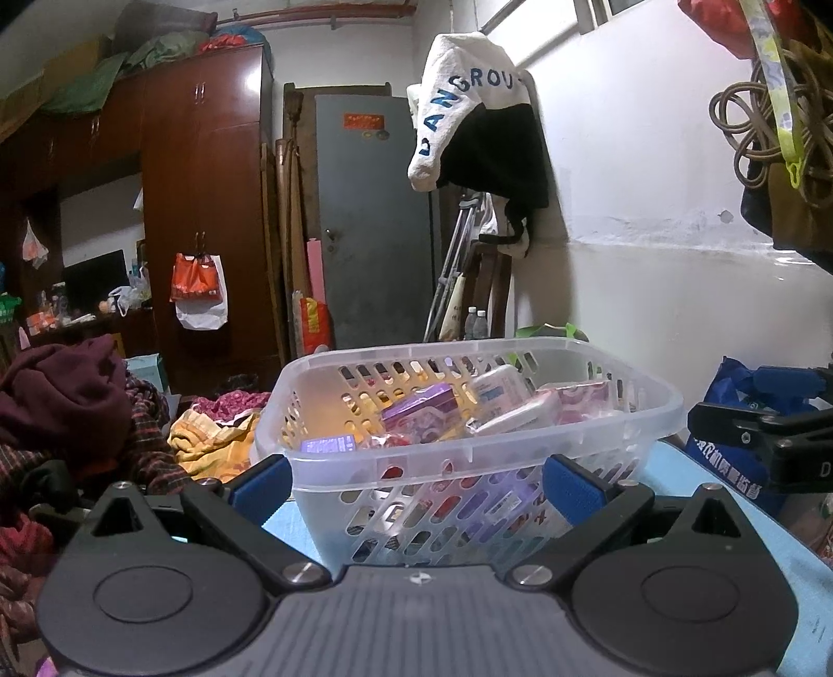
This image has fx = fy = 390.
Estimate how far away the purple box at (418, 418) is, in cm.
33.9
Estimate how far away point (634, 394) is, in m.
0.28
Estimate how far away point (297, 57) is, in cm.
209.4
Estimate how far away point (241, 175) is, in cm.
186.1
